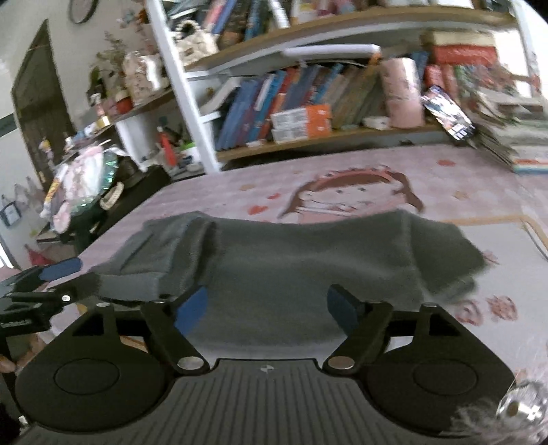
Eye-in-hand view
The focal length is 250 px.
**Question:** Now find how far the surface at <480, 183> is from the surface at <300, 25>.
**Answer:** 19.6 in

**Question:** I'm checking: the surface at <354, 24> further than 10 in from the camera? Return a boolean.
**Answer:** True

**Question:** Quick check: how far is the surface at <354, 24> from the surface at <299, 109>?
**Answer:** 11.0 in

